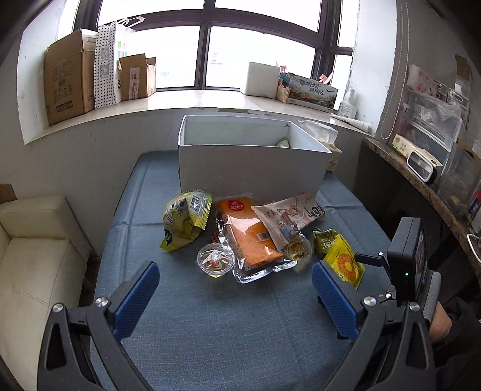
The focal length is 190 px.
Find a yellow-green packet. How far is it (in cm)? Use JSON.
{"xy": [186, 213], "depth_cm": 24.5}
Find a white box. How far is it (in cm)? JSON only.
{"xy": [228, 155], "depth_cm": 28.5}
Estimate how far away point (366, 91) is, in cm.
58.5
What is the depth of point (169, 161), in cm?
46.4
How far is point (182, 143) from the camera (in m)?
0.304
